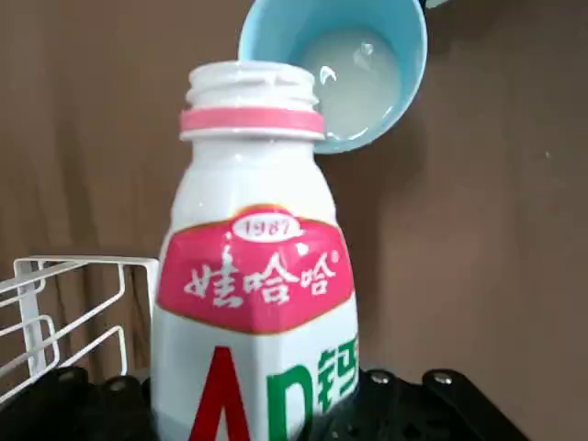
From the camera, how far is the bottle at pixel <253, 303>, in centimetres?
It's about 8.2 centimetres away.
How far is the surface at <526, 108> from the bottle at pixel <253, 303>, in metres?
Just about 0.199 metres.
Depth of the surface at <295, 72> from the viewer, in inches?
About 3.6 inches from the camera.
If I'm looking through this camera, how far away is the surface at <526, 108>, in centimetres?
19.8 centimetres or so.
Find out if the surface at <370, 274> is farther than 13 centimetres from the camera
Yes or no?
yes
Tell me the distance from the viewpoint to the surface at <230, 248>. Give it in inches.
Maybe 3.3 inches.
